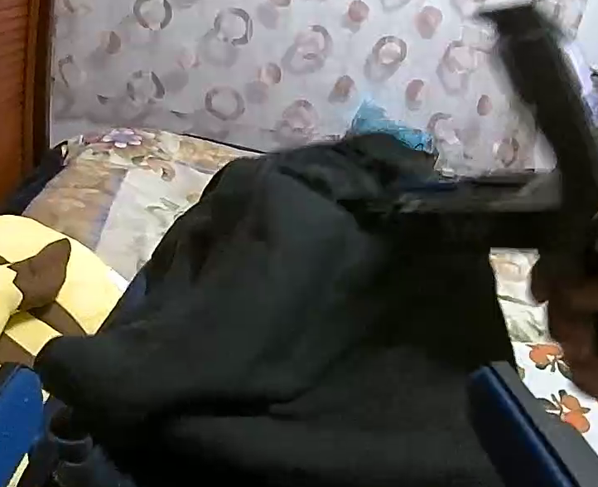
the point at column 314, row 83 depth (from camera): 2.02 m
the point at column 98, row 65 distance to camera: 1.93 m
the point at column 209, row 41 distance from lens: 1.92 m
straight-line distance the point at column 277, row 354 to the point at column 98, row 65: 2.09 m
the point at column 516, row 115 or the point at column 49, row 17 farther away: The point at column 516, row 115
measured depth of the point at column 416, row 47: 1.97 m
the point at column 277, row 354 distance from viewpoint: 0.17 m
